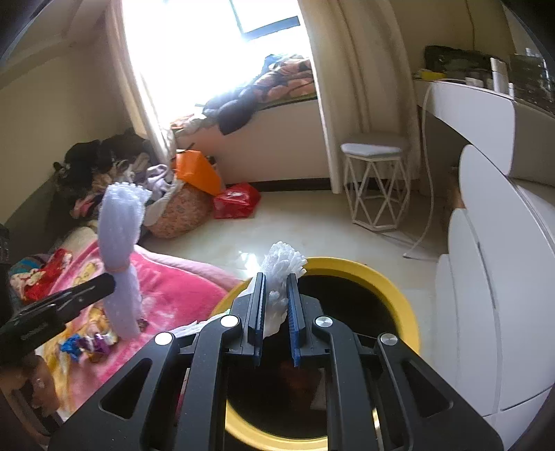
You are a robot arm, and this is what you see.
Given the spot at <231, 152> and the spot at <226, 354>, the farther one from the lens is the spot at <231, 152>.
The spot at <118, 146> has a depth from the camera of 1.4 m.
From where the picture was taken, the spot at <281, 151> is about 1.4 m away.
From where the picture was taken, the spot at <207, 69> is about 1.4 m away.
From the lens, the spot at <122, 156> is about 1.4 m away.
